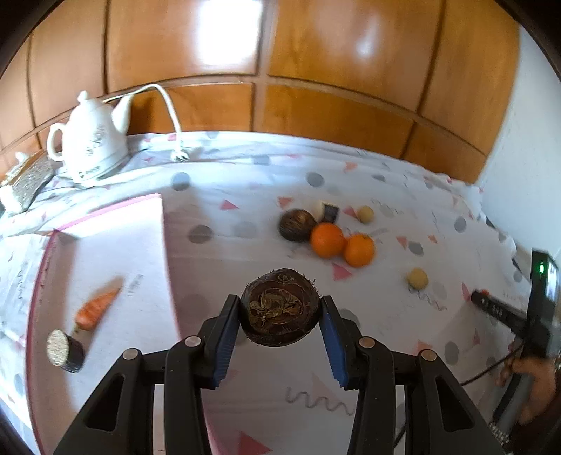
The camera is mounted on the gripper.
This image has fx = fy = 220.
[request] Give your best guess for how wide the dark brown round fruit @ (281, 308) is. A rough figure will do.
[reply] about 4 centimetres
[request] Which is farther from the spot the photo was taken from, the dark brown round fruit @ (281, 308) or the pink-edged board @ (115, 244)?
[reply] the pink-edged board
